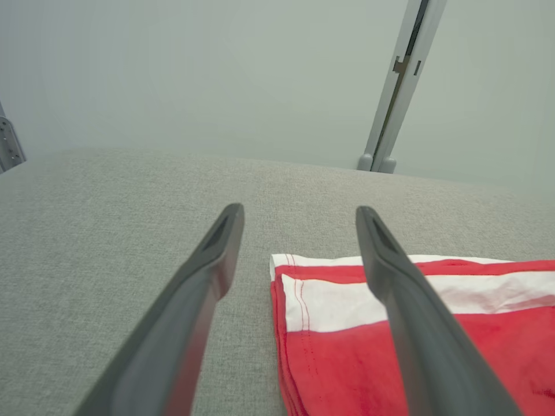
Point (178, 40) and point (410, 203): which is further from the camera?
Point (178, 40) is farther.
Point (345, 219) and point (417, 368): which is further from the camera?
Point (345, 219) is farther.
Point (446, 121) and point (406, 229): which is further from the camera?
Point (446, 121) is farther.
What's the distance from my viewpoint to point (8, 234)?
0.253 meters or so.
